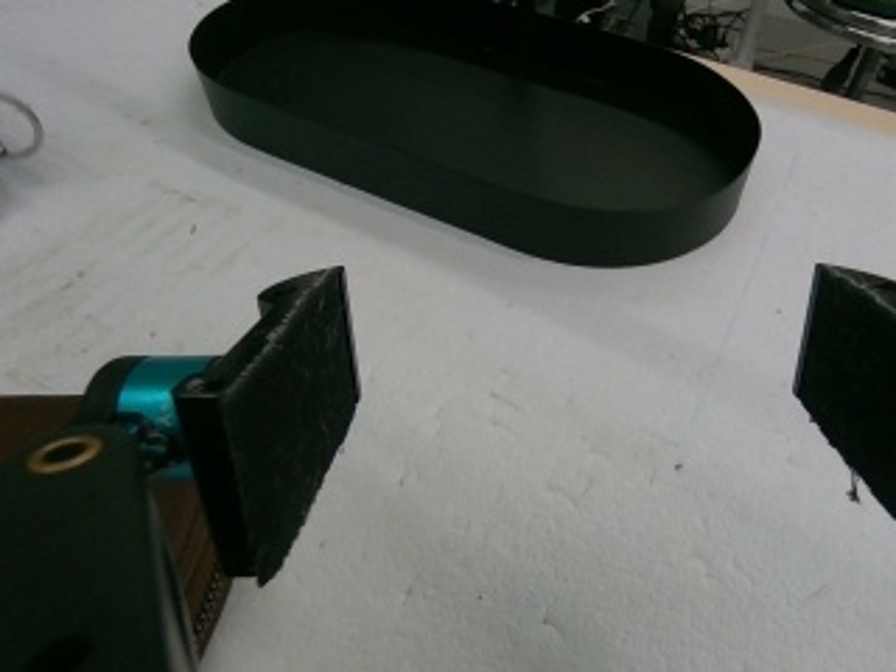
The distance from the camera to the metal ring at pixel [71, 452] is 7.5 cm.
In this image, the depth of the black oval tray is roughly 32.2 cm.
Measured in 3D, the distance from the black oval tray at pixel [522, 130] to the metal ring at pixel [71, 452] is 28.1 cm.
